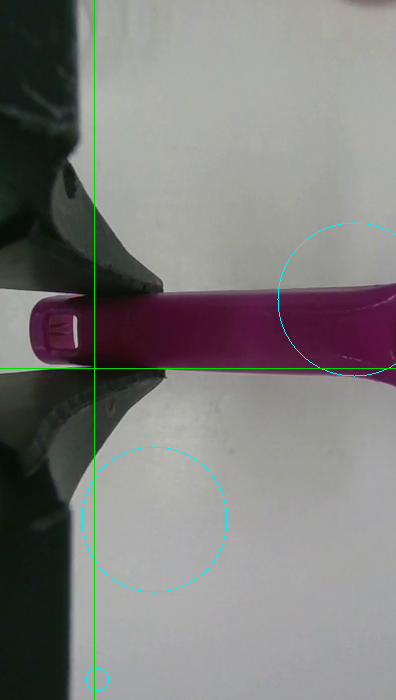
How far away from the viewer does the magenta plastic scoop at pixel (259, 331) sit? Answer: Approximately 11.0 cm.
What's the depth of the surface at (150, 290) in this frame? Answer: 13.0 cm, roughly.
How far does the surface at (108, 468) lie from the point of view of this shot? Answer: Estimated at 29.3 cm.
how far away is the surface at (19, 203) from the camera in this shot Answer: 4.8 cm.
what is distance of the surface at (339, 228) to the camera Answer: Roughly 28.5 cm.
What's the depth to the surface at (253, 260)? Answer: Close to 28.9 cm.
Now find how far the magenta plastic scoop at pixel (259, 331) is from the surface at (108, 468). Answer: 21.6 cm or so.
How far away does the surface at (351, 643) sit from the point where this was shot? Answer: Looks like 27.8 cm.
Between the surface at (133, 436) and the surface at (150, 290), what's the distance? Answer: 18.1 cm
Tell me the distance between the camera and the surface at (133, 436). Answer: Looks like 29.3 cm.
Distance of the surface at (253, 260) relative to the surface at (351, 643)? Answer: Straight line: 25.4 cm.
